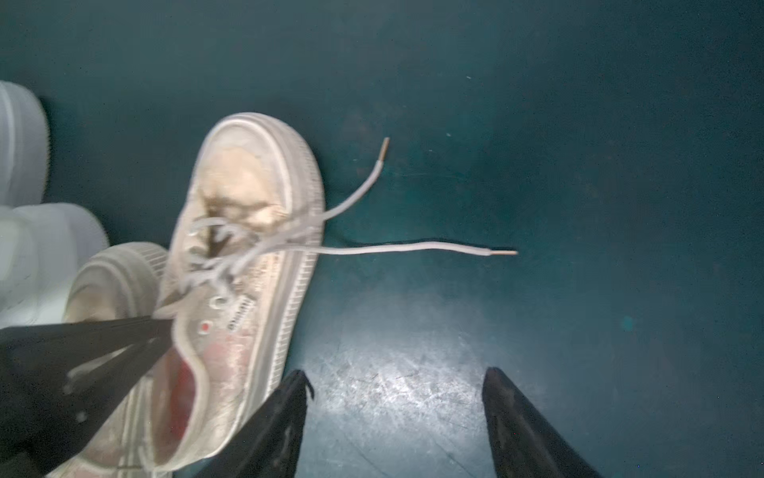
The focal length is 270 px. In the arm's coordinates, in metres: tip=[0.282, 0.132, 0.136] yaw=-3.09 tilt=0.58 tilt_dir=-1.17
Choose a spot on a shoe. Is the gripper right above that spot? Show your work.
Shoe: at (245, 247)
Where the gripper would land: (418, 315)
Offset right in the picture ~ -0.123 m
Offset up in the picture ~ 0.050 m
Picture right, in the arm's axes = (cos(yaw), sin(yaw)) = (cos(-3.09), sin(-3.09)) = (-0.999, -0.052)
Picture up, in the arm's axes = (-sin(yaw), cos(yaw)) = (0.052, -0.999)
Move = offset right * picture right + offset up * picture up = -0.123 * (-0.999, -0.052) + 0.050 * (0.052, -0.999) = (0.125, -0.044) m
New position = tip + move = (0.282, 0.132) + (0.125, -0.044) = (0.407, 0.088) m
Length of the move = sqrt(0.125**2 + (-0.044)**2) = 0.133 m
Lined up (within 0.02 m)? 0.133 >= 0.02, so no
